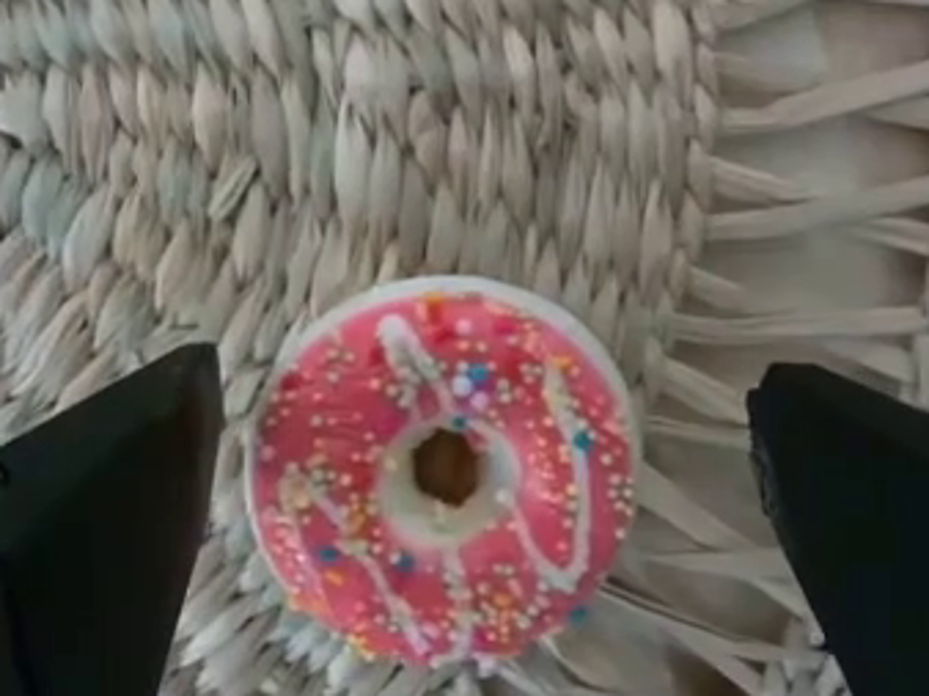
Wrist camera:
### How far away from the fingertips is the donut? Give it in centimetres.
1.2

